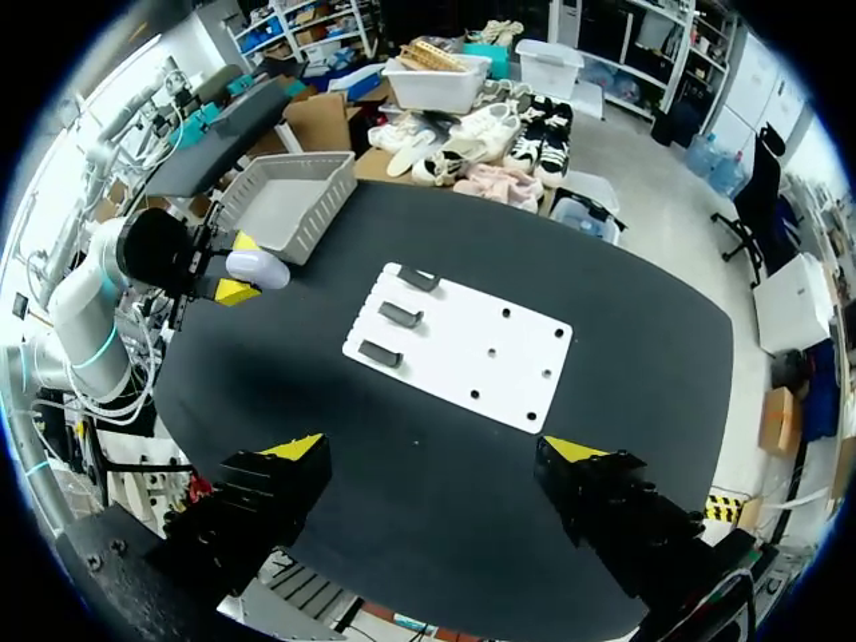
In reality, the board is 15.9cm wide.
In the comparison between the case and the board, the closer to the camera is the case.
